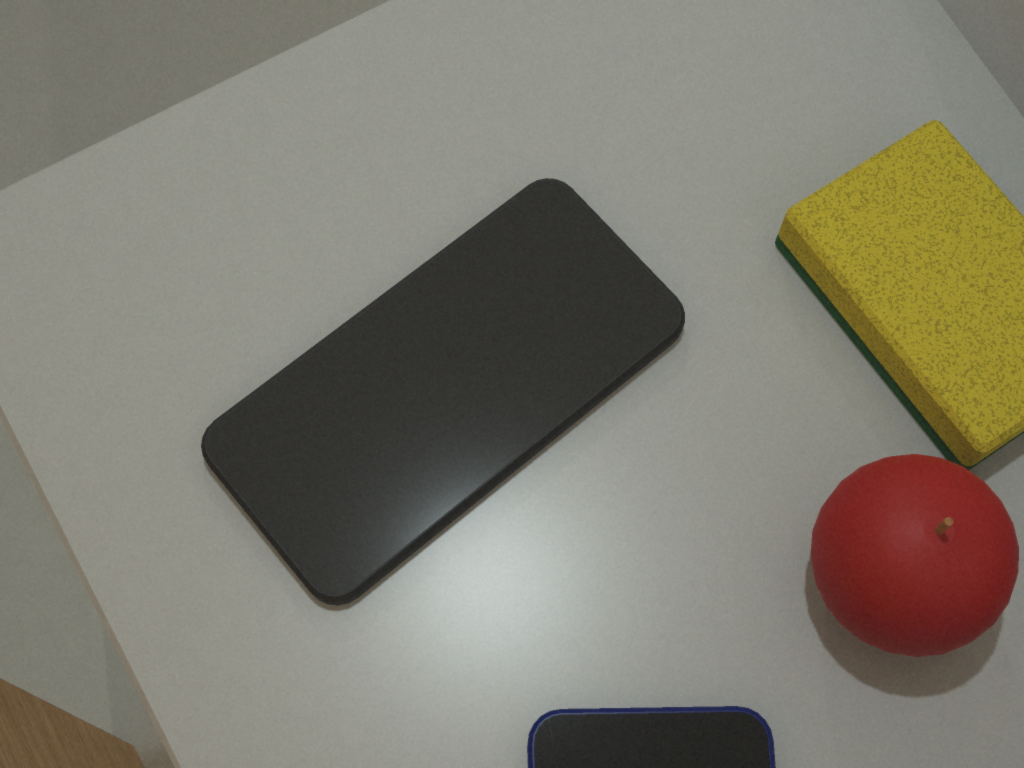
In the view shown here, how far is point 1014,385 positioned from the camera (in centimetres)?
47.2

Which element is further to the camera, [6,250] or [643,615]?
[6,250]

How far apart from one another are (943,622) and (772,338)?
123 mm

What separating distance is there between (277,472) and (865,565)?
0.189 meters

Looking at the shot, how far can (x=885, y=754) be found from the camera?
0.455 m

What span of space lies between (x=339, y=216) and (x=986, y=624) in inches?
10.09

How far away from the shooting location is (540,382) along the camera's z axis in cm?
48.9

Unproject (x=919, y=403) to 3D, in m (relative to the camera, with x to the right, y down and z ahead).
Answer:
(0.135, 0.006, 0.483)

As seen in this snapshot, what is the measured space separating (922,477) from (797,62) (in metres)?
0.186

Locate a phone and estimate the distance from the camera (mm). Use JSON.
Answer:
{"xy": [441, 389], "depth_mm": 488}

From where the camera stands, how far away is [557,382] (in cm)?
48.9

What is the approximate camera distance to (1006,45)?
525 millimetres

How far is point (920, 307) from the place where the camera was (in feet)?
1.580

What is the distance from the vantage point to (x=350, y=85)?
53.9cm

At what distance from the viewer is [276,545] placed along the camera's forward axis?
470 mm

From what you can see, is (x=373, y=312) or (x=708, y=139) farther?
(x=708, y=139)

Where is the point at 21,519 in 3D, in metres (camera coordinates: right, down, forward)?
(-0.486, 0.134, 1.445)

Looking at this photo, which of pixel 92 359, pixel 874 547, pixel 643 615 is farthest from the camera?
pixel 92 359
